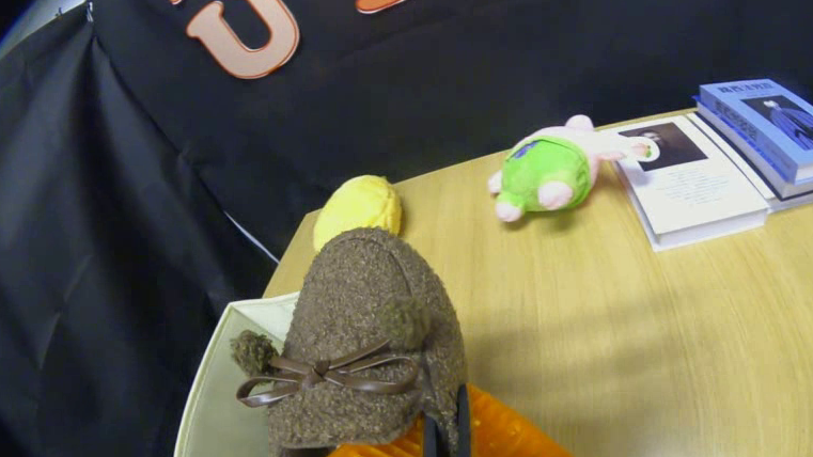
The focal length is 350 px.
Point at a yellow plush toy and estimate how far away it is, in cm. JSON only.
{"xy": [365, 201], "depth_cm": 52.6}
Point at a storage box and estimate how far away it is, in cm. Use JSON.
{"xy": [222, 450], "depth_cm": 24.0}
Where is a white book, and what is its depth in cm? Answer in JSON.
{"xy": [698, 201], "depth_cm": 33.9}
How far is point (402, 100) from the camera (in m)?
0.661
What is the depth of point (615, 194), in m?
0.445
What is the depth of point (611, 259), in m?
0.382
